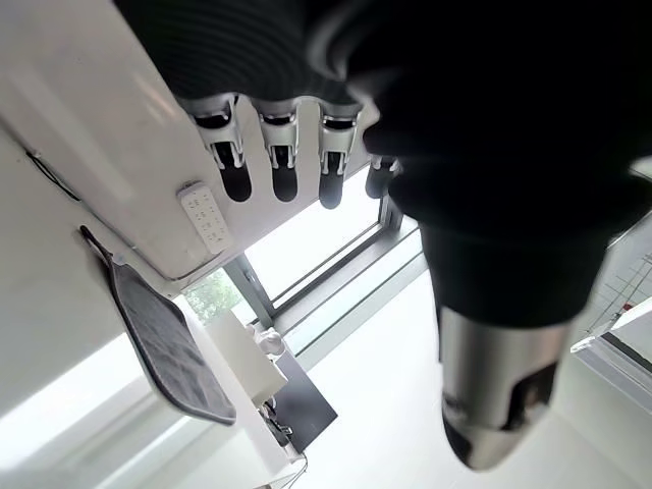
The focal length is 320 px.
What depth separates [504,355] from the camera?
66mm

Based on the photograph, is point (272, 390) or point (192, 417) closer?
point (192, 417)

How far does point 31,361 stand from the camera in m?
0.193

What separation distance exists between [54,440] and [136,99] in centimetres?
56.6

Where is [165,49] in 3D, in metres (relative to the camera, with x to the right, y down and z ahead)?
(-0.037, -0.048, 0.071)

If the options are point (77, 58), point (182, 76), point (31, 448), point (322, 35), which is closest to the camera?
point (322, 35)

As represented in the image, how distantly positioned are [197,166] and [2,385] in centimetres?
61.9

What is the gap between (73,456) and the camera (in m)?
0.171

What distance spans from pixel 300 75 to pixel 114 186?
0.686 m

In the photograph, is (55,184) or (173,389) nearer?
(173,389)

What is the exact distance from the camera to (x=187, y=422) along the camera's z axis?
13.47 inches

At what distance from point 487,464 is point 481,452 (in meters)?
0.011

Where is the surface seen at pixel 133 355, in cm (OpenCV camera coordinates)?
(-20.9, 9.7, 33.7)

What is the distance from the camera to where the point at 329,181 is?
17.3cm

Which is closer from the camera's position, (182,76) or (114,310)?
(182,76)

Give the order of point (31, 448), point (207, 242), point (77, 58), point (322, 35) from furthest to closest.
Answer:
point (207, 242) > point (77, 58) > point (31, 448) > point (322, 35)

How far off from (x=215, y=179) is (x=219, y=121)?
0.685m

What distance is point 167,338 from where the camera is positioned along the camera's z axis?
1.500 feet

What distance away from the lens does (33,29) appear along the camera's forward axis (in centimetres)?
41.1

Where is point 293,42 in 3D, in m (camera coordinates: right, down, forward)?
(-0.007, -0.043, 0.062)

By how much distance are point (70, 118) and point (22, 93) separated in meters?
0.064

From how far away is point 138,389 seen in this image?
0.292 m

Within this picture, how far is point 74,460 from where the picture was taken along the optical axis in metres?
0.169
